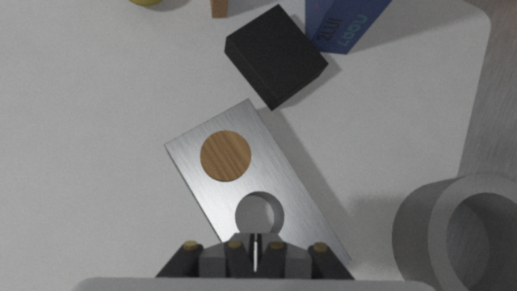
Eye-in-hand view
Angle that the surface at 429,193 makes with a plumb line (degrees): 0
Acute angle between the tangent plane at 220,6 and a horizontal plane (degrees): 90
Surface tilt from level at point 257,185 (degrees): 0
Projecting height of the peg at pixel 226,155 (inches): 0.4
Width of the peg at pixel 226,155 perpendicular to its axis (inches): 1.4
